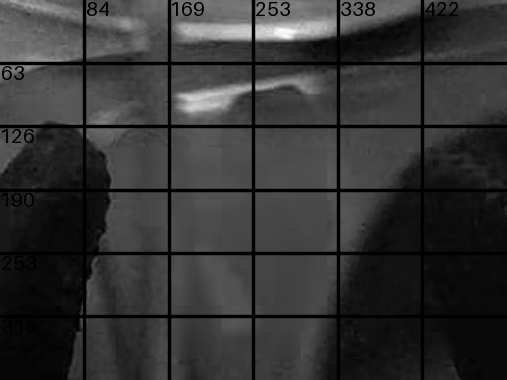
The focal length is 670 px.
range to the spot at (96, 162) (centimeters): 9.4
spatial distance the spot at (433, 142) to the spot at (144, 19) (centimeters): 7.7
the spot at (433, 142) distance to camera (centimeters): 16.7
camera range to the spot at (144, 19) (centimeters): 14.7
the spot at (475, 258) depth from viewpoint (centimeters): 8.7
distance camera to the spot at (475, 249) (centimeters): 8.7
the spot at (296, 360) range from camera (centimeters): 13.1
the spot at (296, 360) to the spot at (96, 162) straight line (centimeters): 6.0
